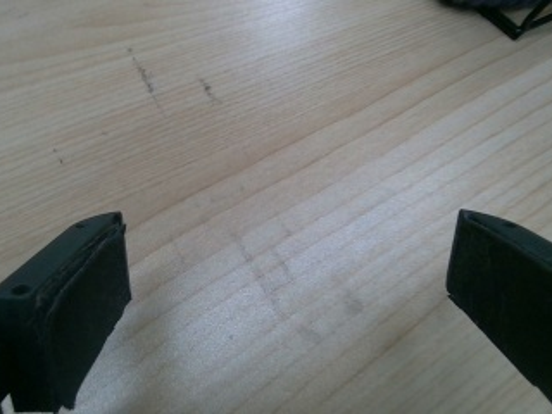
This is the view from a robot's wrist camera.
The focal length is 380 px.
Depth estimate for point x=497, y=92, please. Answer in centimetres. Format: JSON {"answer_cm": 16.7}
Depth estimate for point x=392, y=368, please. Answer in centimetres. Format: JSON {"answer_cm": 11.2}
Depth estimate for point x=92, y=106, please. Answer in centimetres. Format: JSON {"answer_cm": 14.7}
Depth estimate for point x=476, y=43, please. Answer in centimetres. Format: JSON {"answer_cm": 18.0}
Depth estimate for point x=387, y=123, please. Answer in centimetres. Format: JSON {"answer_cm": 15.5}
Depth estimate for point x=230, y=38, please. Answer in centimetres. Format: JSON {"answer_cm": 17.1}
What's the range from the camera to point x=14, y=163 (centimetres)? Format: JSON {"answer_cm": 13.3}
How far from point x=497, y=92 is point x=14, y=163 (centimetres)? Format: JSON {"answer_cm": 19.8}
